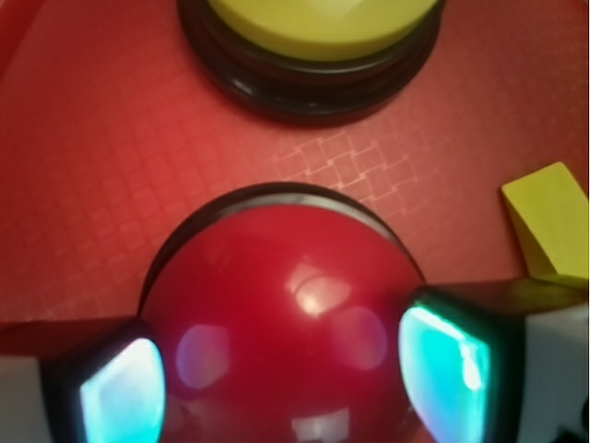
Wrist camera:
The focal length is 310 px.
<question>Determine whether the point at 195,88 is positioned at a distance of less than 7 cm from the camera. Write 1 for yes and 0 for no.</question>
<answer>0</answer>
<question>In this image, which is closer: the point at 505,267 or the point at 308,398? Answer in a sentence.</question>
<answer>It looks like the point at 308,398 is nearer.</answer>
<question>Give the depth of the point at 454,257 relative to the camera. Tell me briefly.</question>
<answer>10.2 cm or so.</answer>
